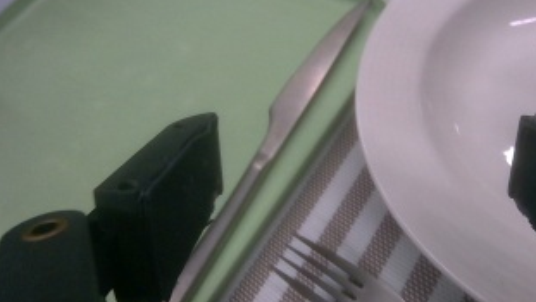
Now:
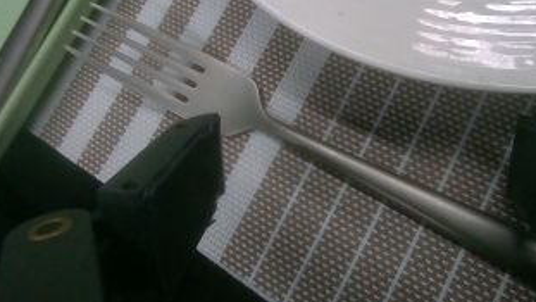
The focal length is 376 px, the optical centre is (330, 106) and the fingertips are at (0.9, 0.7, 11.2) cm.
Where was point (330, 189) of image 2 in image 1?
out of view
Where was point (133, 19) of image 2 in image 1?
[299, 228]
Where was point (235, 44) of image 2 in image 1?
[385, 262]
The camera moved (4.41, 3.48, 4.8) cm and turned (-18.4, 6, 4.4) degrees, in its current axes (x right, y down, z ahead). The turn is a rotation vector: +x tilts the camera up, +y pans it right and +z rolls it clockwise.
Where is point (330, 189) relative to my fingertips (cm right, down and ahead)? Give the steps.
Match in image 1: out of view, so can't triangulate
Depth by eye ≈ 12.0 cm
Right of the camera = (x - centre x) * depth / focal length = (330 - 330) * 12.0 / 376 = 0.0 cm
Down from the camera = (y - centre y) * depth / focal length = (189 - 106) * 12.0 / 376 = 2.6 cm
Offset = (right, down, depth) - fingertips = (0.0, 2.6, 12.0) - (0.9, 0.7, 11.2) = (-0.9, 1.9, 0.8) cm
Would the fingertips close on that exact spot? no
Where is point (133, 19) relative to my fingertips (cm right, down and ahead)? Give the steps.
Match in image 1: (299, 228)
Lens distortion: small
With the camera's turn undone = (299, 228) rotated by (18.4, -6, -4.4) degrees = (266, 107)
Parallax in x = 266 - 133 = 133 px
Pixels from centre = 266 - 330 = -64 px
Depth = (focal length * move right - pixels from centre * move ahead) / parallax = (376 * 4.41 - (-64) * 4.8) / 133 = (1658.16 - (-307.2)) / 133 = 1965.36 / 133 = 14.8 cm
Right of the camera = (x - centre x) * depth / focal length = (133 - 330) * 14.8 / 376 = -7.8 cm
Down from the camera = (y - centre y) * depth / focal length = (19 - 106) * 14.8 / 376 = -3.4 cm
Offset = (right, down, depth) - fingertips = (-7.8, -3.4, 14.8) - (0.9, 0.7, 11.2) = (-8.7, -4.1, 3.6) cm
Would the fingertips close on that exact spot? no
